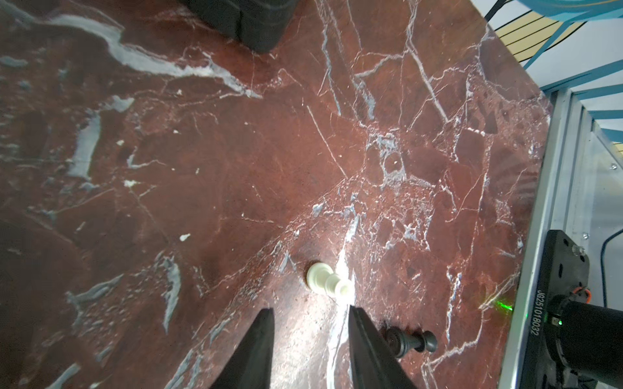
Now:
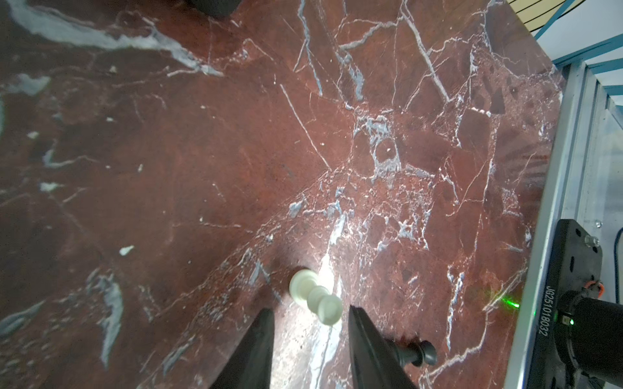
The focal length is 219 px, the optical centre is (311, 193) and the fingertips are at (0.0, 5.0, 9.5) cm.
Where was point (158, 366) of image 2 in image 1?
[206, 334]
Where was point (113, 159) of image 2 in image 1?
[177, 163]
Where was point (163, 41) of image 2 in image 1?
[217, 70]
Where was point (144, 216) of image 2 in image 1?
[199, 210]
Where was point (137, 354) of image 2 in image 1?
[190, 323]
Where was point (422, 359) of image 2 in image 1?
[424, 347]
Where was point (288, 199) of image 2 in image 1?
[312, 201]
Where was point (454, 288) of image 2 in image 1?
[452, 287]
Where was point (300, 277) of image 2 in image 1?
[316, 269]
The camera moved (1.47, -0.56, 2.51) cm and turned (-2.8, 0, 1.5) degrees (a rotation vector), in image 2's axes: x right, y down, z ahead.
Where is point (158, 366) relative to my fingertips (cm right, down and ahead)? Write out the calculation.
Match in image 1: (206, 334)
Lens distortion: small
Without the rotation = (206, 334) rotated by (2.8, 0, -1.5) degrees = (213, 322)
Shift in x = 213 − 158 = 55 px
Pixels from centre = 213 − 311 = -98 px
Depth = (focal length × move right − pixels from centre × move ahead) / shift = (219 × 1.47 − (-98) × 2.51) / 55 = (321.93 − (-245.98)) / 55 = 567.91 / 55 = 10.3 cm
Right of the camera ≈ -7.2 cm
Down from the camera ≈ 7.7 cm
Offset = (right, down, depth) − fingertips = (-7.2, 7.7, 10.3) − (0.0, 5.0, 9.5) = (-7.2, 2.7, 0.8) cm
Between the fingers? no
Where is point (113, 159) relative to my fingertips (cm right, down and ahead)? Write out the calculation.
Match in image 1: (177, 163)
Lens distortion: small
Without the rotation = (177, 163) rotated by (2.8, 0, -1.5) degrees = (175, 156)
Shift in x = 175 − 113 = 62 px
Pixels from centre = 175 − 311 = -136 px
Depth = (focal length × move right − pixels from centre × move ahead) / shift = (219 × 1.47 − (-136) × 2.51) / 62 = (321.93 − (-341.36)) / 62 = 663.29 / 62 = 10.7 cm
Right of the camera ≈ -9.7 cm
Down from the camera ≈ -1.5 cm
Offset = (right, down, depth) − fingertips = (-9.7, -1.5, 10.7) − (0.0, 5.0, 9.5) = (-9.7, -6.5, 1.2) cm
Between the fingers? no
